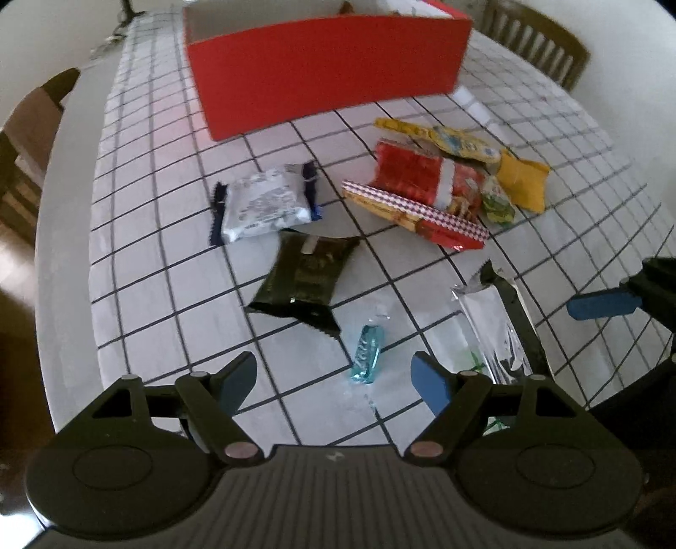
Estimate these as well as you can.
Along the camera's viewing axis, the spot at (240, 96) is 0.23 m out.
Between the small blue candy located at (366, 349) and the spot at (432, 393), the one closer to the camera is the spot at (432, 393).
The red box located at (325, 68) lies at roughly 0.23 m from the camera.
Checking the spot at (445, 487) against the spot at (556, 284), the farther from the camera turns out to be the spot at (556, 284).
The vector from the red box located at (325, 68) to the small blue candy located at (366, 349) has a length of 0.24 m.
